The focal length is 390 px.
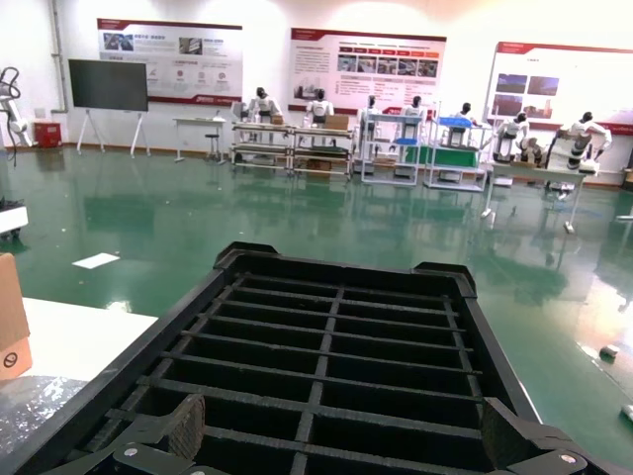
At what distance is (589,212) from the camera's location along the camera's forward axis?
5.05m

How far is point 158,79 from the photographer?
6290 mm

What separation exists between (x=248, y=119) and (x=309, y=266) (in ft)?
19.42

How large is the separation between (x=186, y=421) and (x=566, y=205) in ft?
20.42

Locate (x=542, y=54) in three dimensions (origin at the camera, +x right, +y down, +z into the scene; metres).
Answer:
(3.191, -2.640, 5.463)

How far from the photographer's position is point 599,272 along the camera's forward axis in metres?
3.15

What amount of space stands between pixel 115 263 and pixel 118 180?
9.046 ft

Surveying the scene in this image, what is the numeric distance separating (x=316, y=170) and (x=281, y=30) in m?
2.24

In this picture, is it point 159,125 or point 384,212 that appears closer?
point 384,212

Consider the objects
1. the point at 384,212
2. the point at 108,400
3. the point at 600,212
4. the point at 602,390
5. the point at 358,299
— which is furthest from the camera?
the point at 600,212

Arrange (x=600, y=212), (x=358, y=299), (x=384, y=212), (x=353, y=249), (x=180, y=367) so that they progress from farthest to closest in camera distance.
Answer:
(x=600, y=212) > (x=384, y=212) > (x=353, y=249) > (x=358, y=299) > (x=180, y=367)

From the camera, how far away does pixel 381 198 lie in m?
4.97

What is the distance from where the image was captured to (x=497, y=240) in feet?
12.24

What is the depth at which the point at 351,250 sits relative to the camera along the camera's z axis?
3.16 m

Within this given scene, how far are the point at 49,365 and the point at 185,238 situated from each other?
2754 mm

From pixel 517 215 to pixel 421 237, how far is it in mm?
1789

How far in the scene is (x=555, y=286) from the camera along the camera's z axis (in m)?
2.83

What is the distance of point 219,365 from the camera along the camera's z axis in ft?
1.19

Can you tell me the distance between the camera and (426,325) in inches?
18.36

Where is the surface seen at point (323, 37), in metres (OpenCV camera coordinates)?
(0.081, -3.090, 5.867)

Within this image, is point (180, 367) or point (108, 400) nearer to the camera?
point (108, 400)

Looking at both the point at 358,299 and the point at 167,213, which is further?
the point at 167,213

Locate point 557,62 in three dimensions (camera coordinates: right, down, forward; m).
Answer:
(3.399, -2.524, 5.457)
